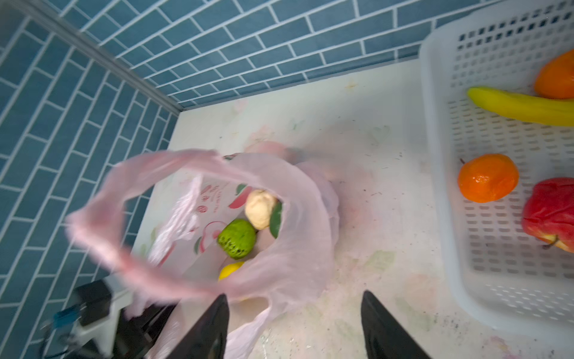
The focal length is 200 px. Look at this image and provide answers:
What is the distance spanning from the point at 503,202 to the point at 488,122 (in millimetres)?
119

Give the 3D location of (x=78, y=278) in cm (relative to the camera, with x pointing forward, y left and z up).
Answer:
(58.6, 62.3, -24.7)

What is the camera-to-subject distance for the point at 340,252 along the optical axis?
356mm

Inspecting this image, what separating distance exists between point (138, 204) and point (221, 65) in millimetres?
529

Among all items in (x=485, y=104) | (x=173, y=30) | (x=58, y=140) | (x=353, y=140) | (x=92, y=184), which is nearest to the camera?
(x=485, y=104)

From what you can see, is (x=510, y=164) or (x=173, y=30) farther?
(x=173, y=30)

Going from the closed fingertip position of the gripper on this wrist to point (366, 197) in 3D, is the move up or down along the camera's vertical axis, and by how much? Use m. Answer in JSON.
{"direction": "up", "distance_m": 0.032}

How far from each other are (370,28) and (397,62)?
0.300 ft

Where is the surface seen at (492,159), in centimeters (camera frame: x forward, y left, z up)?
(25.6, -25.5, 3.3)

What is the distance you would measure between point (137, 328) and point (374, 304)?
1.095 ft

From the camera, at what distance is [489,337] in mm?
248

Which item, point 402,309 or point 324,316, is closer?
point 402,309

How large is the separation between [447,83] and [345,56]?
8.63 inches

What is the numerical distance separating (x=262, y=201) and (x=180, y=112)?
64.1cm

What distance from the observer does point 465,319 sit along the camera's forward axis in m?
0.262

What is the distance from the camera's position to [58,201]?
0.545 m

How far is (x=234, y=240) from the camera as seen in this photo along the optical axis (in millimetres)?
395

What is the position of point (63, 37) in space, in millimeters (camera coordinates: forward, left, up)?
(536, 602, 371)

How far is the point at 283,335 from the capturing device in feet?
1.174

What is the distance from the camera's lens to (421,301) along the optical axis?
0.287m

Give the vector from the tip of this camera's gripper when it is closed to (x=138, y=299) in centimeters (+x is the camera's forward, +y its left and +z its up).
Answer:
(16.4, 19.6, -8.5)

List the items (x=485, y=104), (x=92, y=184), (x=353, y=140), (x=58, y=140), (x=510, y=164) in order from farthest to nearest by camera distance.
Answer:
(x=92, y=184)
(x=58, y=140)
(x=353, y=140)
(x=485, y=104)
(x=510, y=164)

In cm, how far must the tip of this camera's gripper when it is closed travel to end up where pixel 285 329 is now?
32.5

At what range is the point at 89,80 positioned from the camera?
58.7 centimetres

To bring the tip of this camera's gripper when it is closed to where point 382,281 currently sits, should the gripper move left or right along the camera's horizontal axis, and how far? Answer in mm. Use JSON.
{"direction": "right", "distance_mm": 142}

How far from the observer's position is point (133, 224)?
0.699 m
